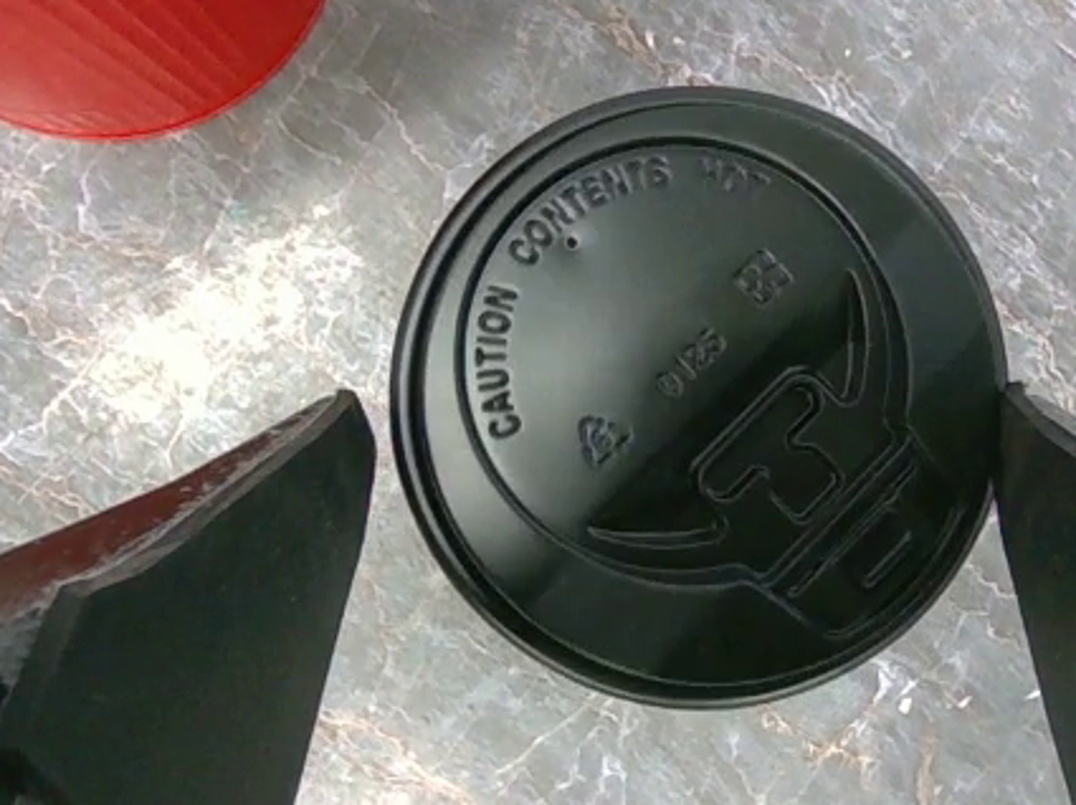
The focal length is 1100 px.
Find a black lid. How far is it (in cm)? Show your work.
Location: (700, 360)
Endpoints: (698, 89), (698, 705)
Span in pixels = 705 - 89 = 616 px
Real span ~ 8.2 cm
Distance from the camera = focal length * real span / span in pixels = 1100 * 8.2 / 616 = 14.6 cm
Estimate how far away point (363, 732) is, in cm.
25.5
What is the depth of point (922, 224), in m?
0.149
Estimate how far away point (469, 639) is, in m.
0.259
